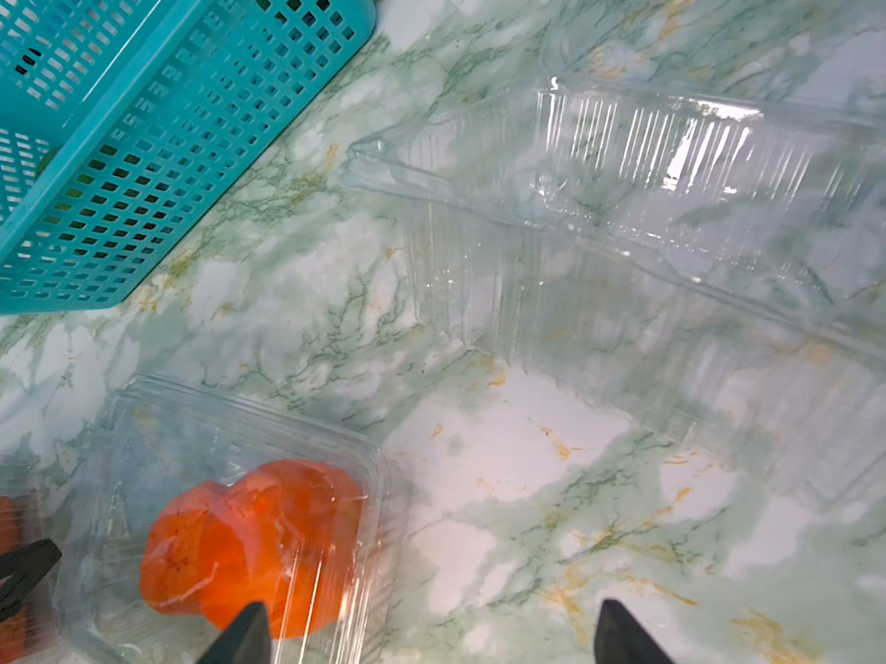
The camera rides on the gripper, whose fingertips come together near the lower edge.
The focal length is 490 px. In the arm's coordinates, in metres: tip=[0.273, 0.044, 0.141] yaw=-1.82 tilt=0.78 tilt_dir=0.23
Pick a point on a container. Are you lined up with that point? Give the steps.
Container: pixel (791, 279)
Spot straight below the gripper: (549, 537)
Offset right in the image ≈ 0.097 m
Offset up in the image ≈ 0.096 m
Image right, in the arm's axes = (cos(yaw), sin(yaw)) = (cos(-1.82), sin(-1.82)) = (-0.247, -0.969)
Image up, in the arm's axes = (-sin(yaw), cos(yaw)) = (0.969, -0.247)
Move = offset right × image right + offset up × image up = 0.097 × (-0.247, -0.969) + 0.096 × (0.969, -0.247) = (0.069, -0.118) m
New position = tip + move = (0.273, 0.044) + (0.069, -0.118) = (0.342, -0.074) m
Length of the move = √(0.069² + (-0.118)²) = 0.137 m
Lined up (within 0.02 m)? 0.137 ≥ 0.02, so no
